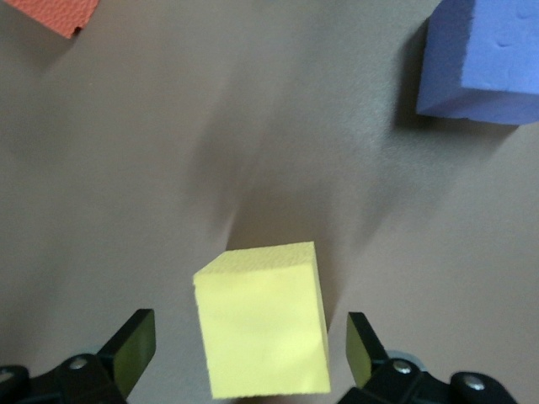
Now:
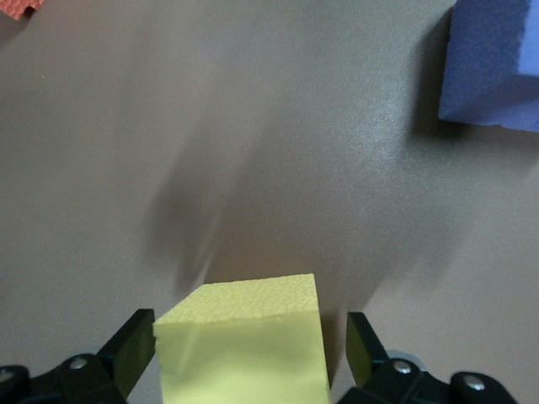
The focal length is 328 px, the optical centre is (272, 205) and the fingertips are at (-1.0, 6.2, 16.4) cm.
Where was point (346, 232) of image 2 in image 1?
[340, 208]
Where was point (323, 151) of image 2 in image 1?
[321, 142]
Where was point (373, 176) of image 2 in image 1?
[362, 162]
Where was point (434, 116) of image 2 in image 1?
[412, 111]
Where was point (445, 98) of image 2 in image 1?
[420, 97]
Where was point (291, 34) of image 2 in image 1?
[293, 44]
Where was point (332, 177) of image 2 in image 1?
[328, 163]
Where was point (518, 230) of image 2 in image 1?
[480, 204]
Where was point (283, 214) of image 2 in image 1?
[288, 194]
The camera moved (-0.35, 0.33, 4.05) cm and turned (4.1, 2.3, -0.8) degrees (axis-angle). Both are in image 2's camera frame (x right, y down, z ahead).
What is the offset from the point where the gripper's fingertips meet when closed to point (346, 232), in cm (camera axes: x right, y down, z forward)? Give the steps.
Match in image 1: (340, 208)
Lens distortion: small
With the camera's turn undone = (340, 208) rotated by (-4.1, -2.3, 0.8) degrees = (326, 232)
Shift in x = 326 − 346 = -20 px
Pixels from centre = 326 − 272 = 54 px
Depth = (focal length × move right − pixels from centre × move ahead) / shift = (328 × (-0.35) − 54 × 4.05) / (-20) = (-114.8 − 218.7) / (-20) = -333.5 / (-20) = 16.7 cm
Right of the camera = (x − centre x) × depth / focal length = (346 − 272) × 16.7 / 328 = 3.8 cm
Down from the camera = (y − centre y) × depth / focal length = (232 − 205) × 16.7 / 328 = 1.4 cm
Offset = (right, down, depth) − fingertips = (3.8, 1.4, 16.7) − (-1.0, 6.2, 16.4) = (4.8, -4.8, 0.3) cm
Between the fingers? no
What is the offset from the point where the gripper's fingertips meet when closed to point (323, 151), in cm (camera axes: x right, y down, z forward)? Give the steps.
Match in image 1: (321, 142)
Lens distortion: small
With the camera's turn undone = (321, 142) rotated by (-4.1, -2.3, 0.8) degrees = (308, 167)
Shift in y = 167 − 151 = 16 px
Pixels from centre = 167 − 205 = -38 px
Depth = (focal length × move down − pixels from centre × move ahead) / shift = (328 × 0.33 − (-38) × 4.05) / 16 = (108.24 − (-153.9)) / 16 = 262.14 / 16 = 16.4 cm
Right of the camera = (x − centre x) × depth / focal length = (323 − 272) × 16.4 / 328 = 2.5 cm
Down from the camera = (y − centre y) × depth / focal length = (151 − 205) × 16.4 / 328 = -2.7 cm
Offset = (right, down, depth) − fingertips = (2.5, -2.7, 16.4) − (-1.0, 6.2, 16.4) = (3.5, -8.9, 0.0) cm
Between the fingers? no
